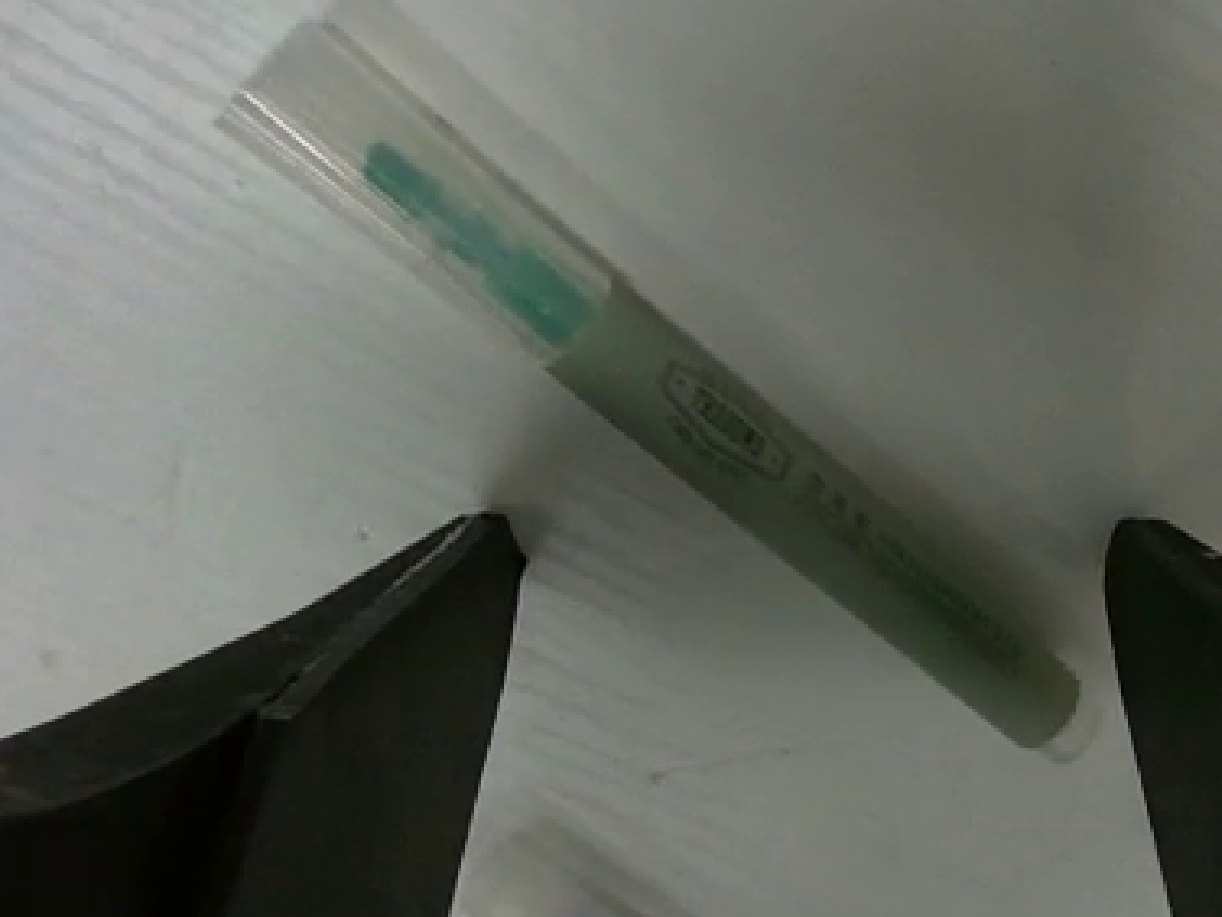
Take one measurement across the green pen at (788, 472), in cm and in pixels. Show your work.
Physical size ≈ 11.7 cm
Endpoints: (264, 64), (1079, 699)
Size in pixels = √((1079 - 264)² + (699 - 64)²) = 1033 px
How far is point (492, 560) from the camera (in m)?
0.142
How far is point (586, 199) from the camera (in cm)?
13.0
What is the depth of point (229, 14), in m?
0.121
